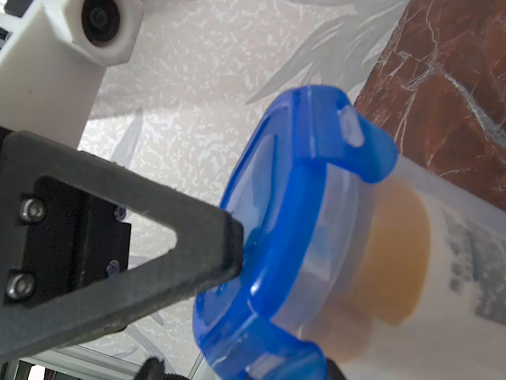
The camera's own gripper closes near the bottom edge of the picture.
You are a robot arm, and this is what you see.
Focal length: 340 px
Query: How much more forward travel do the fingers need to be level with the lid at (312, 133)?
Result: About 2.3 centimeters along the axis.
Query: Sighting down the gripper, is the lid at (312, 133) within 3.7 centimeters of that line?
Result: No
